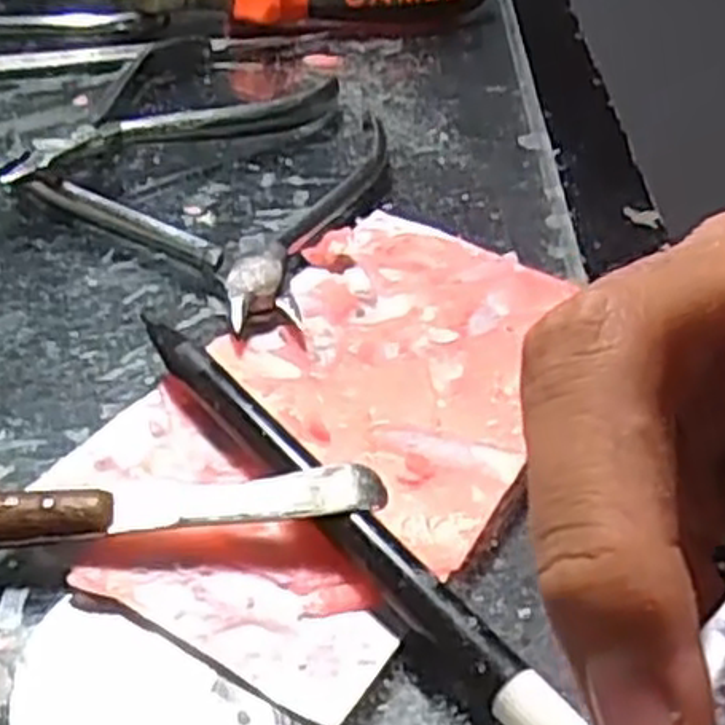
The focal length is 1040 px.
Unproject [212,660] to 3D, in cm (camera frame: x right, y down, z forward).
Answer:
(-2.5, 4.9, 17.2)

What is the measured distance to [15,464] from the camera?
206 mm

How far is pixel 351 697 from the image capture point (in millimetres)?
169

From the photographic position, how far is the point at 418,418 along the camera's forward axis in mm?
223

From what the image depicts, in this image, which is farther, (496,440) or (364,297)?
(364,297)

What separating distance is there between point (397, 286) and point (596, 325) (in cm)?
14.6

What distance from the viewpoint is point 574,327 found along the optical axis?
0.387ft

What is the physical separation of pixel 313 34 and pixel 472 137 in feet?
0.292

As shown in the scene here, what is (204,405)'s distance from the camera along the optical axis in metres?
0.212

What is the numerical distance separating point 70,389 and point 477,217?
0.133m

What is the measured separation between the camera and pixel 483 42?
16.29 inches

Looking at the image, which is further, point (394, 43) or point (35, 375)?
point (394, 43)

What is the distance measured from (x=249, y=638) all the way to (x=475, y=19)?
0.319 metres

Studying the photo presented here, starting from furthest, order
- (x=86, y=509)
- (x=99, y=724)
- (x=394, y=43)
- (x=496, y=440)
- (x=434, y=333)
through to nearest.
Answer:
(x=394, y=43) > (x=434, y=333) > (x=496, y=440) > (x=86, y=509) > (x=99, y=724)

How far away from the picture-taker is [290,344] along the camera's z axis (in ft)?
0.787

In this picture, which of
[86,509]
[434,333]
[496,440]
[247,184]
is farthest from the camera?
[247,184]

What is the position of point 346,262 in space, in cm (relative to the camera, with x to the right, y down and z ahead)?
(-0.4, -2.6, 26.8)

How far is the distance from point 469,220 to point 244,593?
15.1cm

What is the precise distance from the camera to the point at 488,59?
0.395 m

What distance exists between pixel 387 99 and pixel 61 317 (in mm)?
164

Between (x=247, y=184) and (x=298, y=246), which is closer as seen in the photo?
(x=298, y=246)

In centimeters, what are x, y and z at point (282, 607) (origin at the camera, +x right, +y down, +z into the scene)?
(-1.4, 4.3, 18.3)

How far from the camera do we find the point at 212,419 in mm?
212
